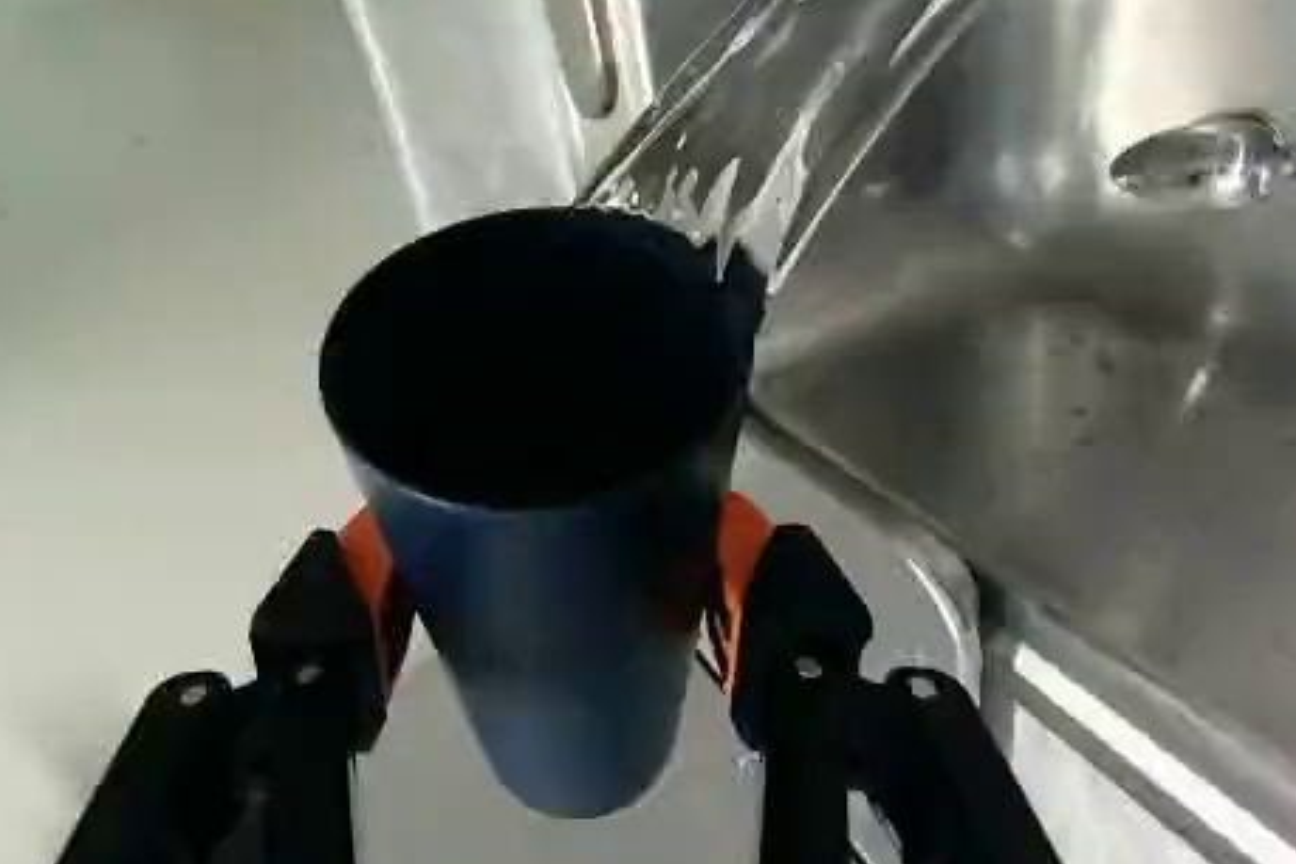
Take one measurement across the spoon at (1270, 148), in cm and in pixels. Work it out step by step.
Actual span ≈ 3.2 cm
Edges: (1270, 120), (1270, 199)
Apparent span = 199 - 120 = 79 px
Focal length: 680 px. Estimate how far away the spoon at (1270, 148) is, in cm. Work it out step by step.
Distance = focal length * actual span / apparent span = 680 * 3.2 / 79 = 27.5 cm
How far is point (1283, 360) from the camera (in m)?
0.260
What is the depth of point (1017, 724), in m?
0.233
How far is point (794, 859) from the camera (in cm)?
9.3
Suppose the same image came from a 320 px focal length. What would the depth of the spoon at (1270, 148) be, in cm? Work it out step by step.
Distance = focal length * actual span / apparent span = 320 * 3.2 / 79 = 13.0 cm
